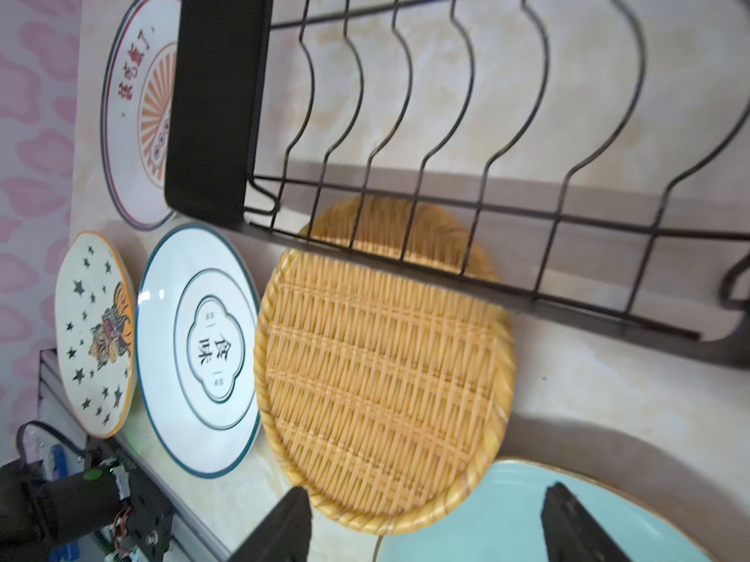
A crop window starts centred on the image; to bring it closer to the white plate @ <198, 295>, should it slide left or right?
left
Which half of the photo should I crop off to remove the part of the white plate @ <198, 295>, left or right?
left
